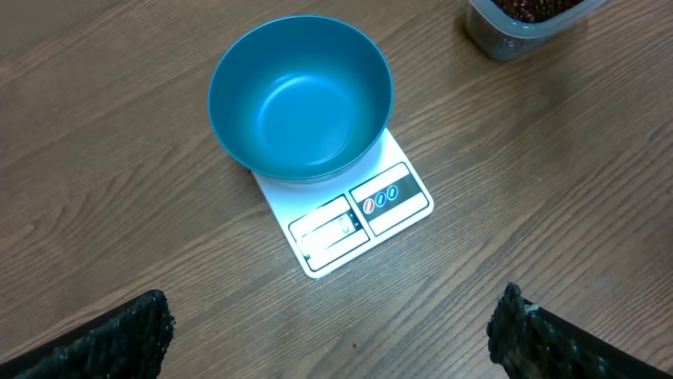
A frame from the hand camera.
Of point (x=190, y=352) and point (x=393, y=128), the lower depth value goes to point (x=190, y=352).
By my estimate, point (x=465, y=207) is 368 millimetres from the camera.
A straight line from point (x=190, y=352) to point (x=291, y=83) would be 296 millimetres long.
